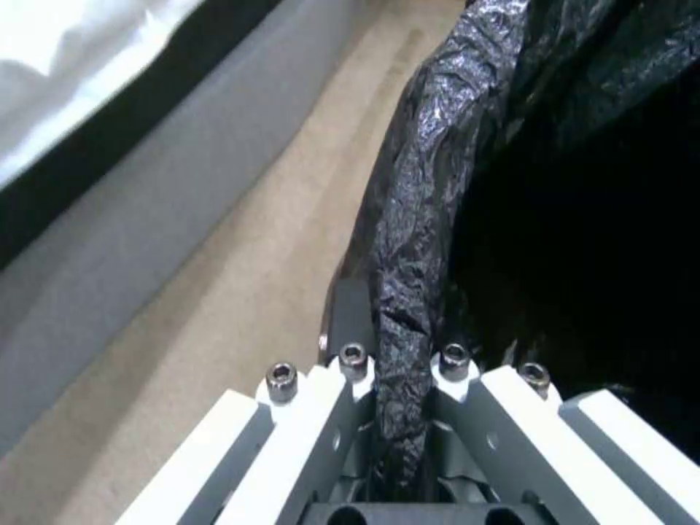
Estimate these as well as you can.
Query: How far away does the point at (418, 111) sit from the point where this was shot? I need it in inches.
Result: Somewhere near 4.7 inches.
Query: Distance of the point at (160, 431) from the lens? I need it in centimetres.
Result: It's roughly 45.8 centimetres from the lens.
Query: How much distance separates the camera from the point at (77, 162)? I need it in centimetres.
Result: 38.2 centimetres from the camera.
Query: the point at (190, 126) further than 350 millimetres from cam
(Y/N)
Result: Y.
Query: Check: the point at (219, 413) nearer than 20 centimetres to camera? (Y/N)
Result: Y.
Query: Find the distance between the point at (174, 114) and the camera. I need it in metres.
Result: Approximately 0.505 metres.
